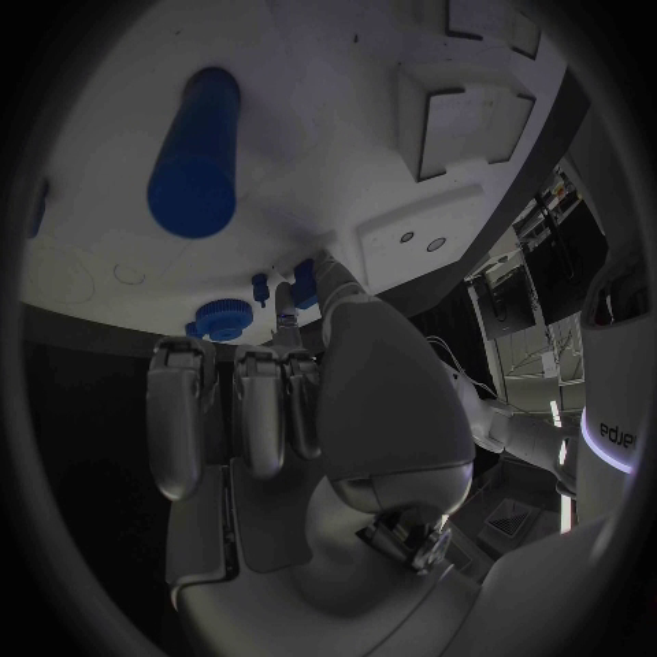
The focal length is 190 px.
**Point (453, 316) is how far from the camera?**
123.0 centimeters

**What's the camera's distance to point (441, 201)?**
11.1 centimeters

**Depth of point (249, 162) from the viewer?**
5.4 centimeters

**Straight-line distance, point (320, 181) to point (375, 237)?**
6.2 centimeters

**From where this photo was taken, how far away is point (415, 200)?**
11.4 centimeters

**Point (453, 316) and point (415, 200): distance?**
146.6 centimeters

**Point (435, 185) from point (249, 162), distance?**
12.2 centimeters

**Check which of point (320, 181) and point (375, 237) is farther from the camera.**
point (375, 237)

